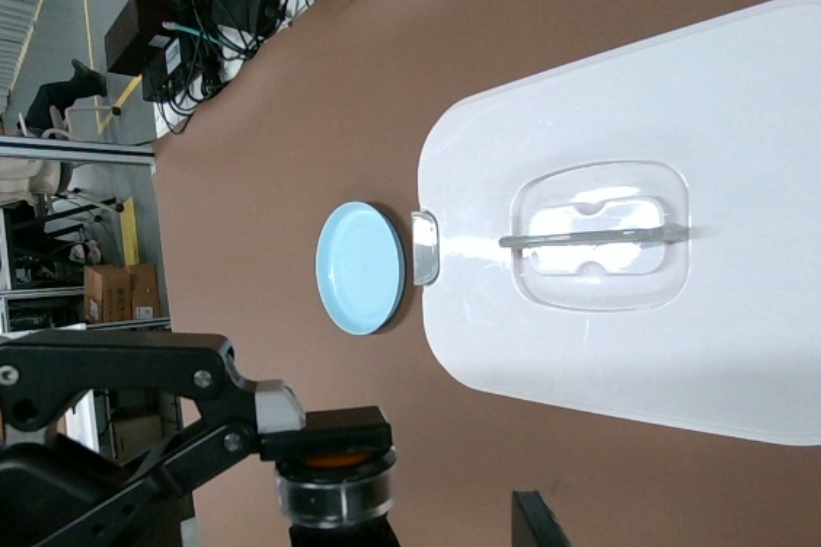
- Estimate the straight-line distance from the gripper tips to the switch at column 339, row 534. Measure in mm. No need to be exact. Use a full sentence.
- Distance from the claw tips to the switch at column 339, row 534 is estimated at 40 mm.
